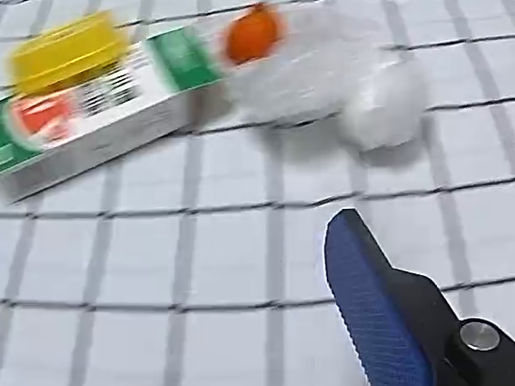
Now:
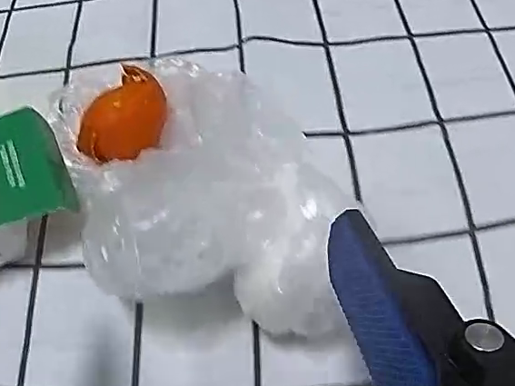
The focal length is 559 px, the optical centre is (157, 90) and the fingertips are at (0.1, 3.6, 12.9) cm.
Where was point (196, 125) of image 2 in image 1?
[304, 36]
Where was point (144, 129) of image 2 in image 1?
[268, 39]
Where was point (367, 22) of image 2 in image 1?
out of view
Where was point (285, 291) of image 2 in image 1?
[377, 107]
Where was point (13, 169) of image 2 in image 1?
[186, 59]
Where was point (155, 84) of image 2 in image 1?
[273, 13]
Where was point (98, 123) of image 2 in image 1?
[234, 39]
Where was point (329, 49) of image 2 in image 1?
out of view
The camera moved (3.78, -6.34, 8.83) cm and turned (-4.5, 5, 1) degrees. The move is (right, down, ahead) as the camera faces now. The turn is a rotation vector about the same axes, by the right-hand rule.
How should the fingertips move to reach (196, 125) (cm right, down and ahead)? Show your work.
Same point in image 1: (304, 36)
Lens distortion: small
Without the rotation = (304, 36) rotated by (4.5, -5, -1) degrees = (253, -9)
Parallax in y = -9 - 125 = -134 px
Pixels from centre = -9 - 90 = -99 px
Depth = (focal length * move down - pixels from centre * move ahead) / parallax = (559 * (-6.34) - (-99) * 8.83) / (-134) = (-3544.06 - (-874.17)) / (-134) = -2669.89 / (-134) = 19.9 cm
Right of the camera = (x - centre x) * depth / focal length = (196 - 157) * 19.9 / 559 = 1.4 cm
Down from the camera = (y - centre y) * depth / focal length = (125 - 90) * 19.9 / 559 = 1.2 cm
From the fingertips = (right, down, depth) - fingertips = (1.4, 1.2, 19.9) - (0.1, 3.6, 12.9) = (1.3, -2.4, 7.0) cm
Would the fingertips close on that exact spot? no
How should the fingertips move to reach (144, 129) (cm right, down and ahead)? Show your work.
Same point in image 1: (268, 39)
Lens distortion: small
Without the rotation = (268, 39) rotated by (4.5, -5, -1) degrees = (218, -6)
Parallax in y = -6 - 129 = -135 px
Pixels from centre = -6 - 90 = -96 px
Depth = (focal length * move down - pixels from centre * move ahead) / parallax = (559 * (-6.34) - (-96) * 8.83) / (-135) = (-3544.06 - (-847.68)) / (-135) = -2696.38 / (-135) = 20.0 cm
Right of the camera = (x - centre x) * depth / focal length = (144 - 157) * 20.0 / 559 = -0.5 cm
Down from the camera = (y - centre y) * depth / focal length = (129 - 90) * 20.0 / 559 = 1.4 cm
From the fingertips = (right, down, depth) - fingertips = (-0.5, 1.4, 20.0) - (0.1, 3.6, 12.9) = (-0.6, -2.2, 7.1) cm
Would the fingertips close on that exact spot? no
